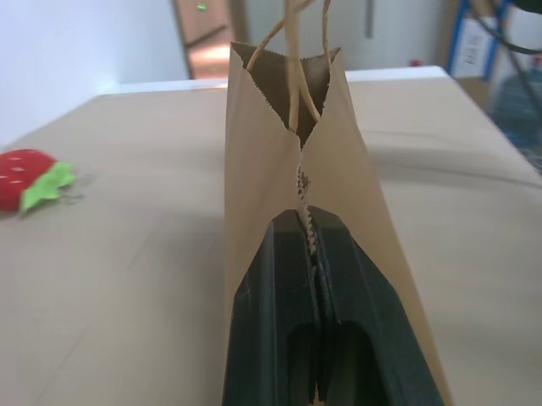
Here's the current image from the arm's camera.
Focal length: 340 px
> Point (x=323, y=299) is how far from the camera? A rough figure will do.
6 cm
> Point (x=121, y=72) and point (x=65, y=358): which one is nearer to the camera?
Point (x=65, y=358)
> I'd like to know the distance between point (x=32, y=211) and point (x=65, y=358). A rough figure will do.
23 cm
> If you stretched a string from point (x=63, y=372) straight to point (x=323, y=299), how long would it be? A rough figure will do.
22 cm
> Estimate the distance from the camera to point (x=63, y=372). A rough figure will do.
20 cm
